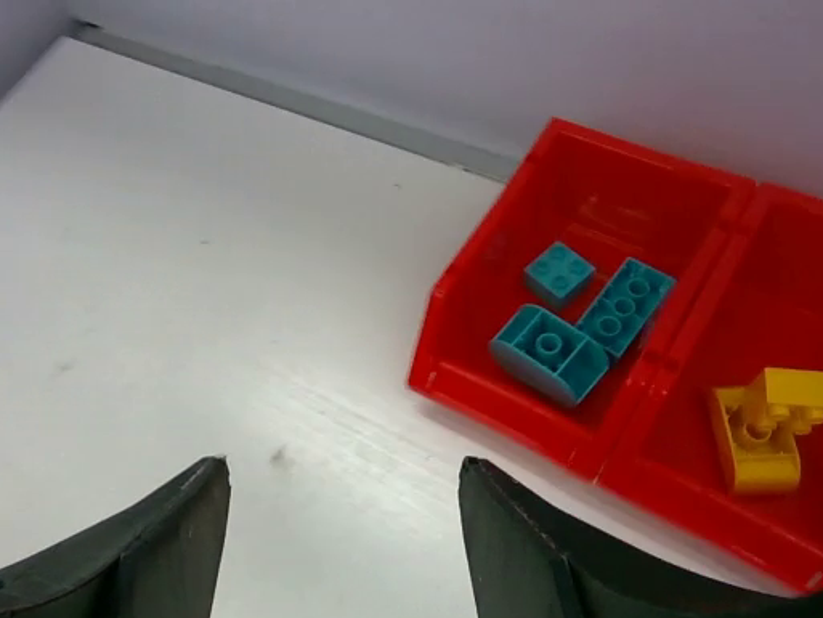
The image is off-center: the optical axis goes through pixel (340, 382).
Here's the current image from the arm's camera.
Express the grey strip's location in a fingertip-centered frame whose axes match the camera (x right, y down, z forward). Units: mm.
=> (65, -210, 351)
